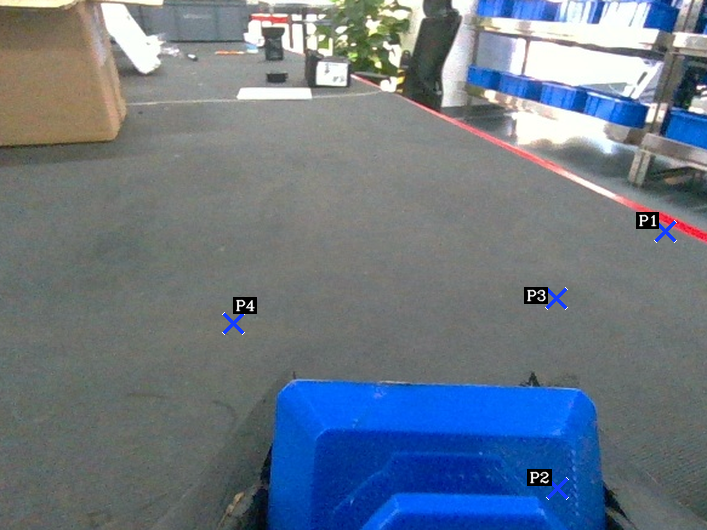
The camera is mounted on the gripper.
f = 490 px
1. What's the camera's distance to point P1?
69.5 cm
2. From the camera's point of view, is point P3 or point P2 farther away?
Point P3
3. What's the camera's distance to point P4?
47.9 cm
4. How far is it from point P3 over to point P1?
30.0 cm
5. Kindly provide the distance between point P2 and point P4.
44.2 cm
